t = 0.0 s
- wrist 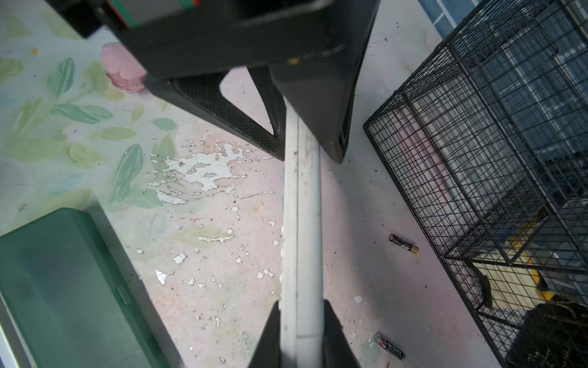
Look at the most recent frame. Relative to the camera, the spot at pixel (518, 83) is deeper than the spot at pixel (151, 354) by 18.1 cm.
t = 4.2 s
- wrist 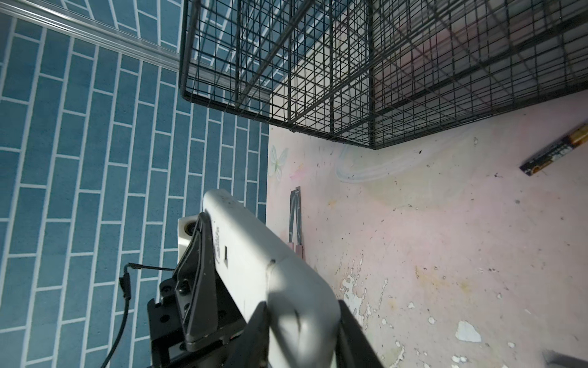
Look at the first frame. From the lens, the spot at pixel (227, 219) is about 25.4 cm away.
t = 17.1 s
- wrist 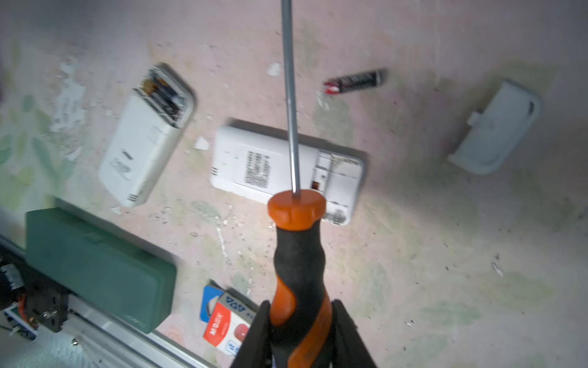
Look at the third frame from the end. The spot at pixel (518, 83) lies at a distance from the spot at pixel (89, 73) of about 66.7 cm.
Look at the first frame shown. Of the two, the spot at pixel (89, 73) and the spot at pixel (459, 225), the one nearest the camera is the spot at pixel (89, 73).
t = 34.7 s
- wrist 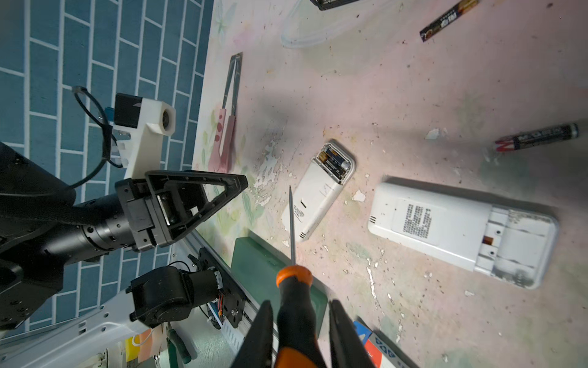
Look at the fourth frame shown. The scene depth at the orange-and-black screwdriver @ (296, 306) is 8.6 cm.
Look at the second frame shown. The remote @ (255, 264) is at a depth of 9.7 cm.
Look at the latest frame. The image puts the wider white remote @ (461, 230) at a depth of 17.1 cm.
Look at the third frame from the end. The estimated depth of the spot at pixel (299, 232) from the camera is 45.5 cm.
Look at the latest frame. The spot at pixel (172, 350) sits 61.3 cm from the camera.
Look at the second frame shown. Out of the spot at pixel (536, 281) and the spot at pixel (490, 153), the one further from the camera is the spot at pixel (490, 153).
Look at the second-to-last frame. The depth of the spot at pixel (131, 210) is 23.8 cm.
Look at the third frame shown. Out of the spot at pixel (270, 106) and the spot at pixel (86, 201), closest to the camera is the spot at pixel (270, 106).
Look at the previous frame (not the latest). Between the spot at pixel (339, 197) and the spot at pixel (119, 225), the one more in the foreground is the spot at pixel (339, 197).
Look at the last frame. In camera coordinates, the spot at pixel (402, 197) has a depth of 20.3 cm.
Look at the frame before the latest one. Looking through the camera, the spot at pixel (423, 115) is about 15.4 cm away.
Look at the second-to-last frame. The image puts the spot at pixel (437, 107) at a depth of 15.1 cm.
